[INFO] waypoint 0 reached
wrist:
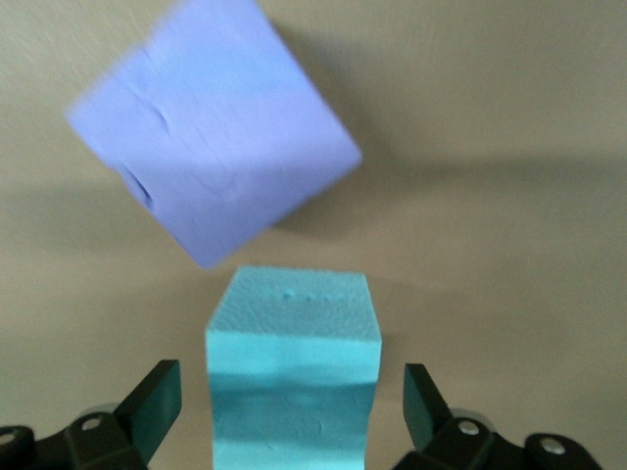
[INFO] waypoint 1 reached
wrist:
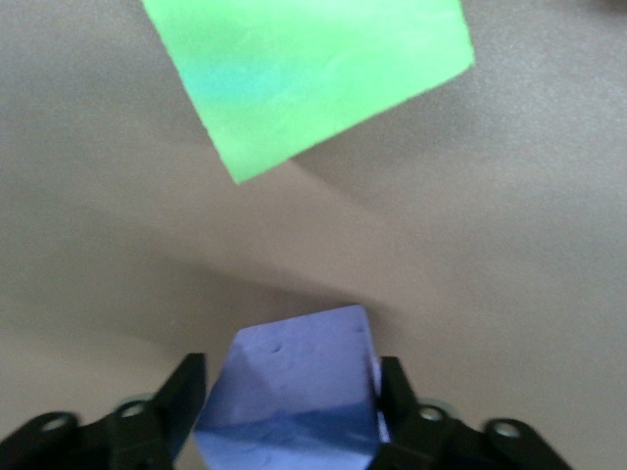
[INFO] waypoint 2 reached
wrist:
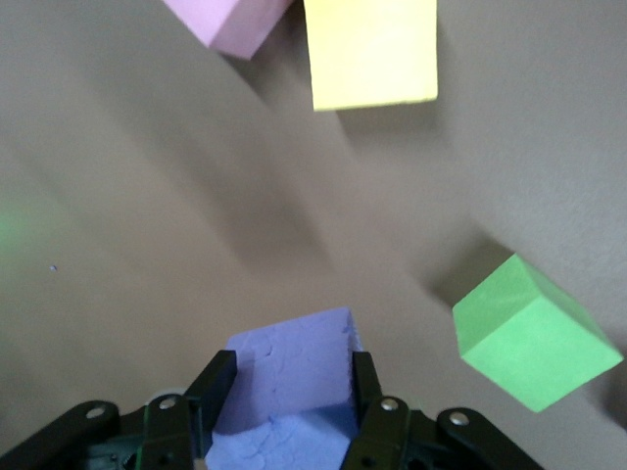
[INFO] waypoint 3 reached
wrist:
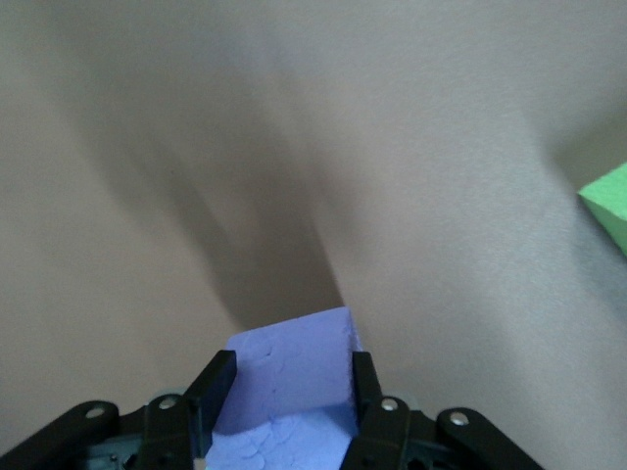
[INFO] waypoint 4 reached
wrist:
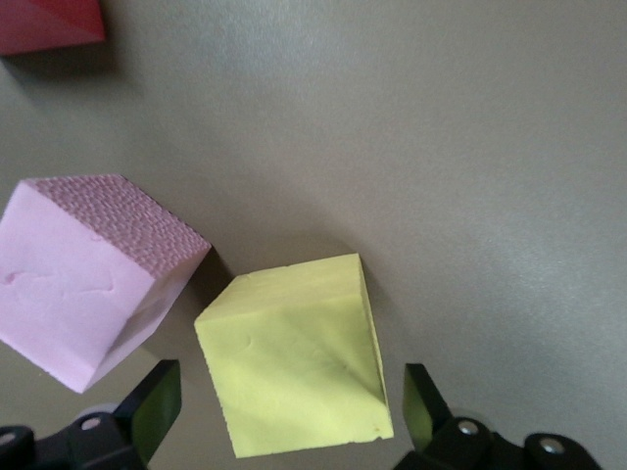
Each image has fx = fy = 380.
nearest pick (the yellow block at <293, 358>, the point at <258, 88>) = yellow block at <293, 358>
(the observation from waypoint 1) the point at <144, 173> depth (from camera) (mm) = 153
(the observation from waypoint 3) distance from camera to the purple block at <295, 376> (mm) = 140
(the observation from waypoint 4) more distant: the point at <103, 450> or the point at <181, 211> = point at <181, 211>
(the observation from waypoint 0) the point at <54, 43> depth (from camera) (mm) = 147
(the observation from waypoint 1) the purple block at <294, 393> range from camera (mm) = 127
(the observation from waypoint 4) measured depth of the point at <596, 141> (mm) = 168
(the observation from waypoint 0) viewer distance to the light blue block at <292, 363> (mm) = 122
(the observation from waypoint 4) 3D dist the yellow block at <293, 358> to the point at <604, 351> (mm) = 160
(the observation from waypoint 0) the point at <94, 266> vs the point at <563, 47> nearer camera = point at <563, 47>
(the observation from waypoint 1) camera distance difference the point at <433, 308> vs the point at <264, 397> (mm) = 37
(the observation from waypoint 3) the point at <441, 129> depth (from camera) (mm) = 174
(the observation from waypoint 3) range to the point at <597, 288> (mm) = 186
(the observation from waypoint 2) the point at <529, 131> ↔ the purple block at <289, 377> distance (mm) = 205
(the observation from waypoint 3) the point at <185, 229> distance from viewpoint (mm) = 218
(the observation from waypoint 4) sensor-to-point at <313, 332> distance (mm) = 136
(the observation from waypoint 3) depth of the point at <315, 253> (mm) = 208
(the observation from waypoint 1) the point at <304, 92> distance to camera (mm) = 80
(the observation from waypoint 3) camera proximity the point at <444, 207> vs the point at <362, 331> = point at <444, 207>
